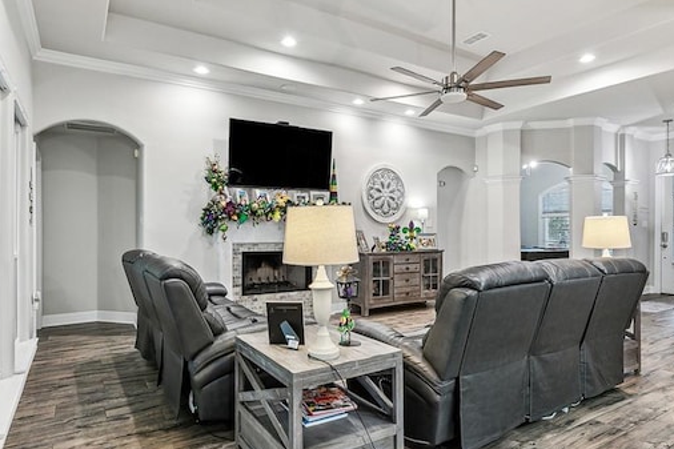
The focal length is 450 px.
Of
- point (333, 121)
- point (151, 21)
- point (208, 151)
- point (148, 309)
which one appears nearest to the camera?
point (148, 309)

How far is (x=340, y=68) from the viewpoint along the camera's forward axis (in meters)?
5.79

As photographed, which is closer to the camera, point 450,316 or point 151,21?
point 450,316

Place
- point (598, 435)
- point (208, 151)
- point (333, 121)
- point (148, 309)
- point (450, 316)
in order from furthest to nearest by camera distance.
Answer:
point (333, 121) > point (208, 151) > point (148, 309) > point (598, 435) > point (450, 316)

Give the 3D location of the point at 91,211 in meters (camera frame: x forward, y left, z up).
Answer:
(5.78, 3.22, 0.17)

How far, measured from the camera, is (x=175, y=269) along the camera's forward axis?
2.66 metres

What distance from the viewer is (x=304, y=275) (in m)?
6.16

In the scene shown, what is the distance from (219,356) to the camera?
107 inches

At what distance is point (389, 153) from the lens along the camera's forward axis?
712 cm

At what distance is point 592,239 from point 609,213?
14.8ft

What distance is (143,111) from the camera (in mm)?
5004

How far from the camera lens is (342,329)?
2490 millimetres

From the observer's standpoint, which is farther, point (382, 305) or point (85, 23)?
point (382, 305)

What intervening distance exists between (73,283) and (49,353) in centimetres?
155

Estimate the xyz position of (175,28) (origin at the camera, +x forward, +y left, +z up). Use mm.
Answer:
(4655, 1703, 2056)

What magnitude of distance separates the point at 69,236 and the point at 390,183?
15.0 ft

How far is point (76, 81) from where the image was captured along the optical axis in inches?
182

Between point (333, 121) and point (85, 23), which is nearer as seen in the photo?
point (85, 23)

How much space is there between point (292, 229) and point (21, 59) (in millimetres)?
3206

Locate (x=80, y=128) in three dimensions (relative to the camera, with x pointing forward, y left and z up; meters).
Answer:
(5.55, 3.23, 1.21)

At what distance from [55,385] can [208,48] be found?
3554mm

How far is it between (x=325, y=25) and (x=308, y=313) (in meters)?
3.45

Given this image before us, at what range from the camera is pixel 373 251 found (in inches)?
262
